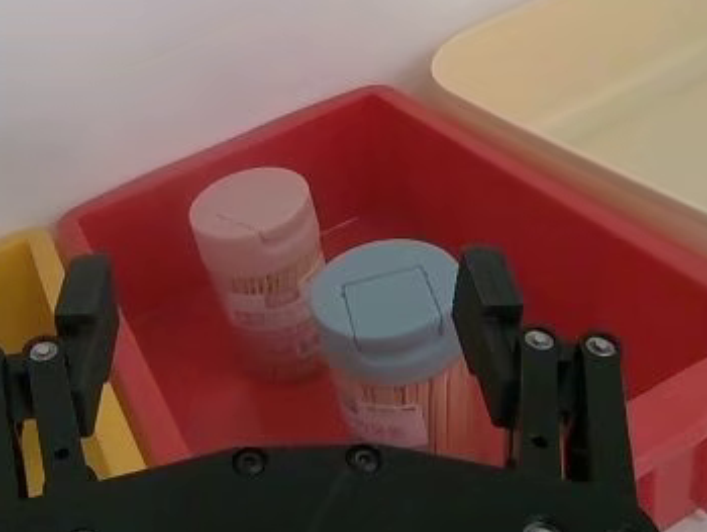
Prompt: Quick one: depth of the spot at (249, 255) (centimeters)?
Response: 31.1

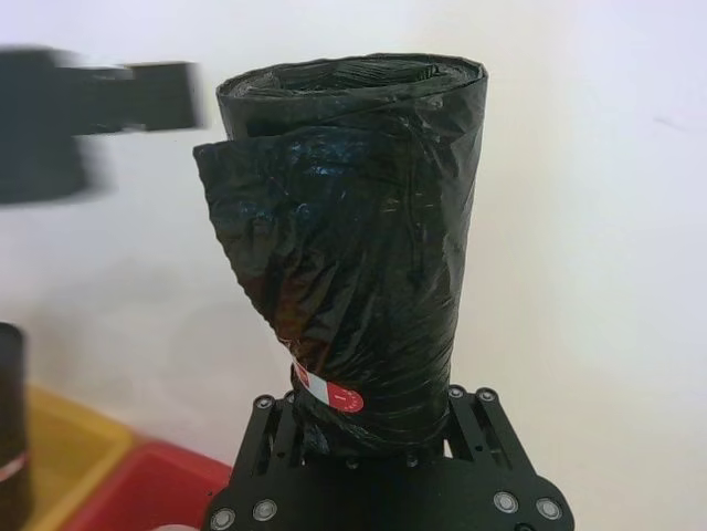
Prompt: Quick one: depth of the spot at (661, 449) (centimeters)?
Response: 25.2

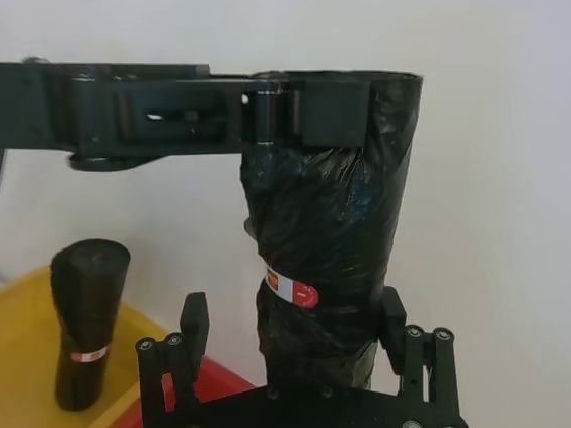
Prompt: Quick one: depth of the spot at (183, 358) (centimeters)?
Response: 13.9

